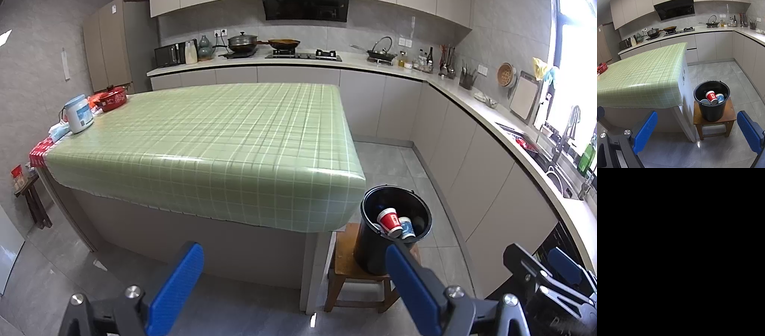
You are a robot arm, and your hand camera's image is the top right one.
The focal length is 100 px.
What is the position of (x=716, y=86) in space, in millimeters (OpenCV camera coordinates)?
(262, 20, 699)

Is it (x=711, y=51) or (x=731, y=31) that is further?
(x=711, y=51)

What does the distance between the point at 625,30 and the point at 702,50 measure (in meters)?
2.417

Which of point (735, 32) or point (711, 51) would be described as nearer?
point (735, 32)

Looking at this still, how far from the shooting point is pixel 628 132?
0.257 feet

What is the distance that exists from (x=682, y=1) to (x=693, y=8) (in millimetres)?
323

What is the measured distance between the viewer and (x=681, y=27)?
227.3 cm

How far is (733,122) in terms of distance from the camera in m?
0.703

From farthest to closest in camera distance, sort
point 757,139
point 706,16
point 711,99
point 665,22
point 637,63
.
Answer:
point 665,22
point 706,16
point 637,63
point 711,99
point 757,139

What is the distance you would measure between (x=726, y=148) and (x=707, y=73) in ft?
4.842

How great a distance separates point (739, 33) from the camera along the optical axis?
4.745 feet

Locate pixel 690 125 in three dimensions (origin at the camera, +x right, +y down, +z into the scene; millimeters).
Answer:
(80, 369, 832)

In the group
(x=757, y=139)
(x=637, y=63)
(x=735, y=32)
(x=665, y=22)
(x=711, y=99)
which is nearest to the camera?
(x=757, y=139)

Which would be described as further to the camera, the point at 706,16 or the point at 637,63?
the point at 706,16

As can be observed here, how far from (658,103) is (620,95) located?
0.877 ft

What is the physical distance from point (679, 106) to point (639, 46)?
2.090 metres

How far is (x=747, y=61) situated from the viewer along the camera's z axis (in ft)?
4.671

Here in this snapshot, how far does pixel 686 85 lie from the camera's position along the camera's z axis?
91.2cm

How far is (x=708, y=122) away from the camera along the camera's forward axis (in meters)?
0.703

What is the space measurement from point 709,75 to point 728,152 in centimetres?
146.3

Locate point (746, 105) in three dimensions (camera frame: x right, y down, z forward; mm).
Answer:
(911, 304, 1147)

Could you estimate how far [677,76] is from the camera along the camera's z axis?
488mm

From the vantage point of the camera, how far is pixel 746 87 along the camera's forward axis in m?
1.400
